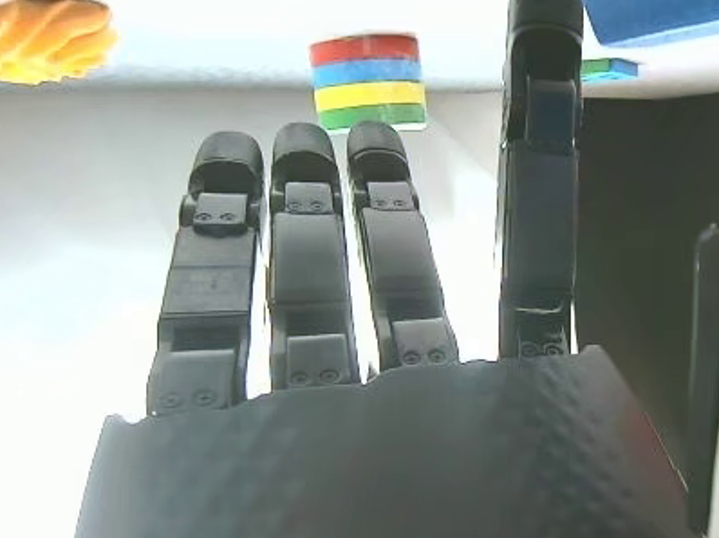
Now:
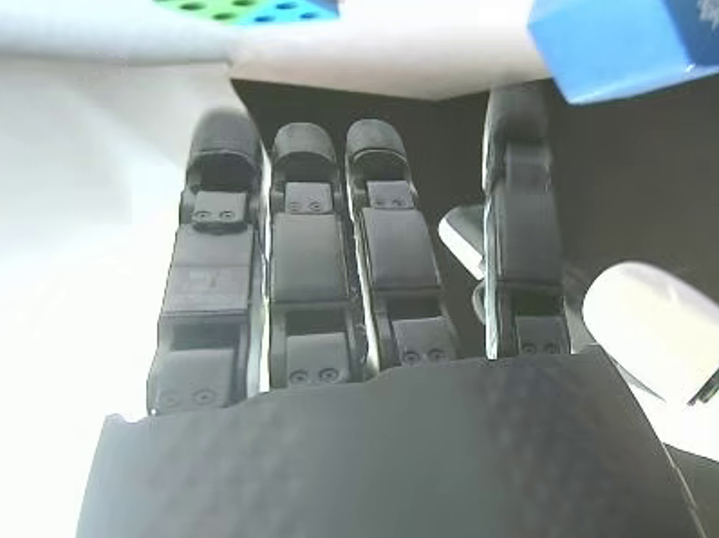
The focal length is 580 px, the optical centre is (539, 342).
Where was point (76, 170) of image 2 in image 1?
[421, 193]
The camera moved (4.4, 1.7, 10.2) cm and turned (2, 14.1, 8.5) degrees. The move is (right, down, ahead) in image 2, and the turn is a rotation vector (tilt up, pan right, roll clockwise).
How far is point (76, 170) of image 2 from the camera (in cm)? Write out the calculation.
In image 1: (421, 193)
Lens distortion: too large to triangulate
Depth ≈ 30.0 cm
